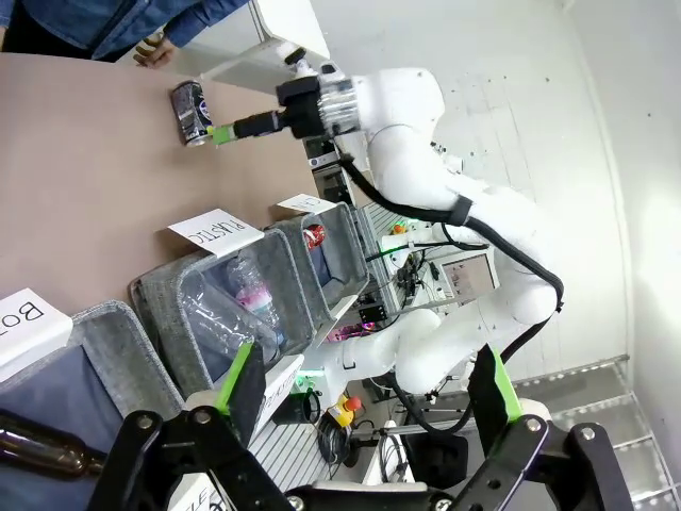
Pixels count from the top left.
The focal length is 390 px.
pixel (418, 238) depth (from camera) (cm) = 233.2
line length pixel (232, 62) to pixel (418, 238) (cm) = 147.6
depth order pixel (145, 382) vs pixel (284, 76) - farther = pixel (284, 76)
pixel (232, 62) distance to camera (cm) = 140.9
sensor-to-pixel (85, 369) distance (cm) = 37.1
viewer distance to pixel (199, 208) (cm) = 62.9
